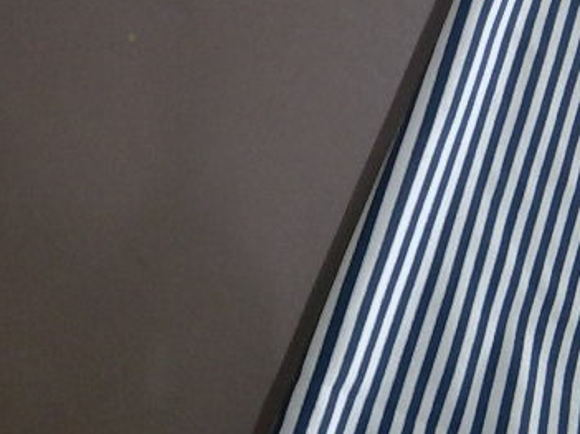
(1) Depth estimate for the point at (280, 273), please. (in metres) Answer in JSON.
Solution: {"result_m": 0.196}
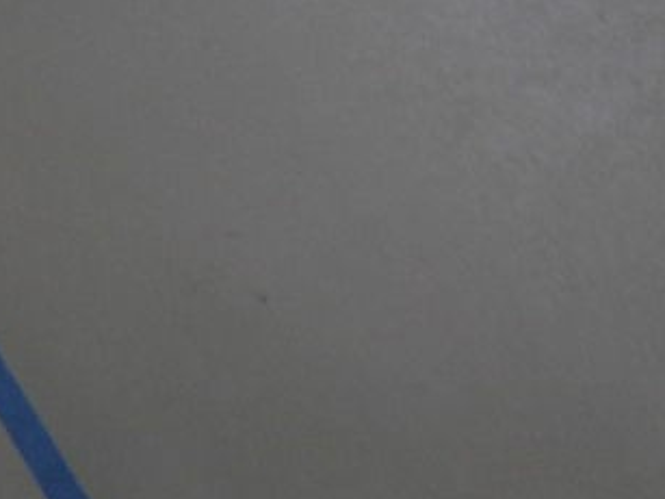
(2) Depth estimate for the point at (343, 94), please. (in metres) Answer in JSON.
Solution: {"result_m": 0.286}
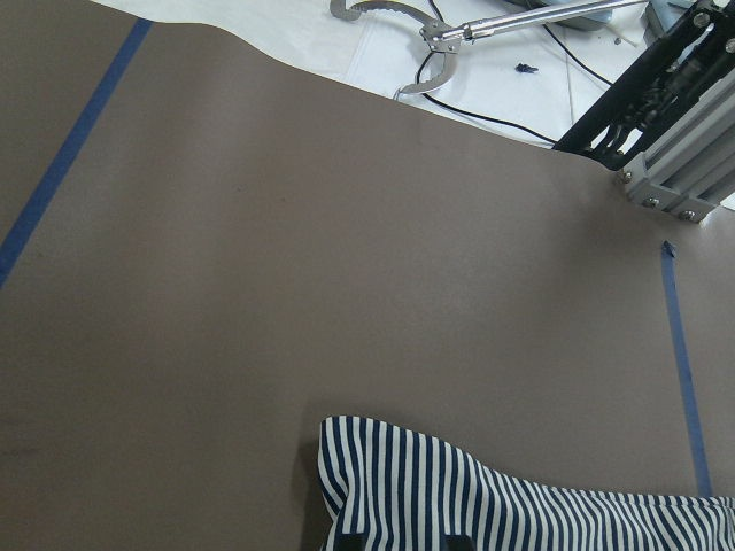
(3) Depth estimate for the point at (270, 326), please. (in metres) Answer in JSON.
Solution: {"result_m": 0.286}
